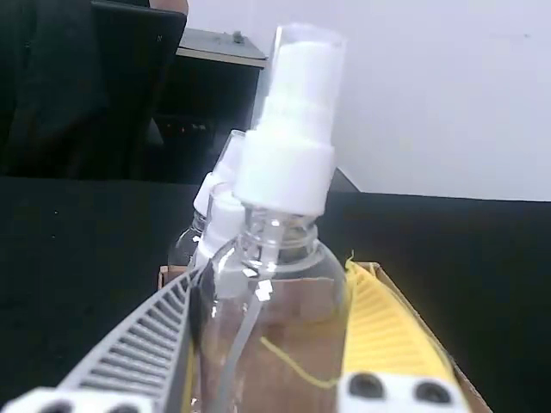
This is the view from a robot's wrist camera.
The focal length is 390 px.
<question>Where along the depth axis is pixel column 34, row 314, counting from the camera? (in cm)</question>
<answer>The depth of pixel column 34, row 314 is 24.6 centimetres.</answer>
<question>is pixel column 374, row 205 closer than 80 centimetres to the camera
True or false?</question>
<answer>True</answer>
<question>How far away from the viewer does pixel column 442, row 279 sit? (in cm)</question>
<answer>The picture puts pixel column 442, row 279 at a depth of 36.2 centimetres.</answer>
